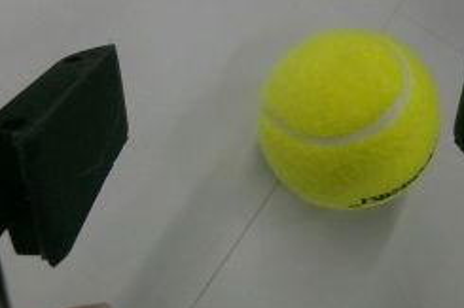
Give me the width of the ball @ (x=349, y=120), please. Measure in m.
0.06 m

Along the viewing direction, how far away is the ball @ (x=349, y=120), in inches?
5 in

